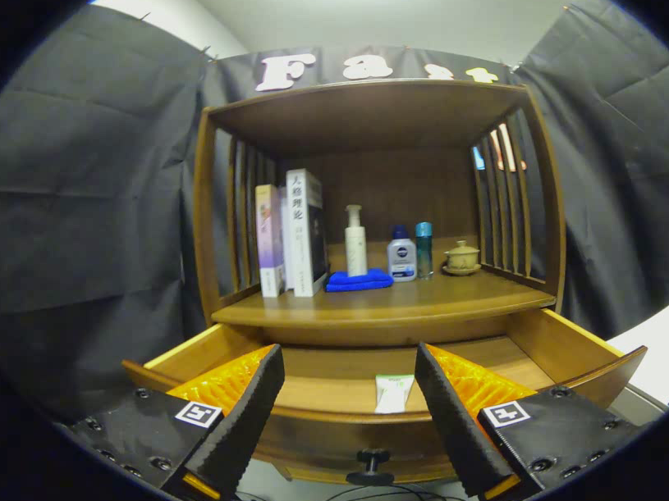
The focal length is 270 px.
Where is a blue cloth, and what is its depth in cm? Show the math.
Position in the image: (343, 283)
Edge pixels: (328, 282), (390, 277)
Span in pixels = sqrt((390 - 328)**2 + (282 - 277)**2) = 62 px
Physical span ~ 12.4 cm
Depth = focal length * physical span / span in pixels = 270 * 12.4 / 62 = 54.0 cm
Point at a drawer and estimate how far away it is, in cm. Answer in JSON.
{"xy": [533, 347], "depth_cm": 31.9}
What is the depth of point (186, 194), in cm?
85.3
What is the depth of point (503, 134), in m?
0.461
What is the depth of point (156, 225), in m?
0.745
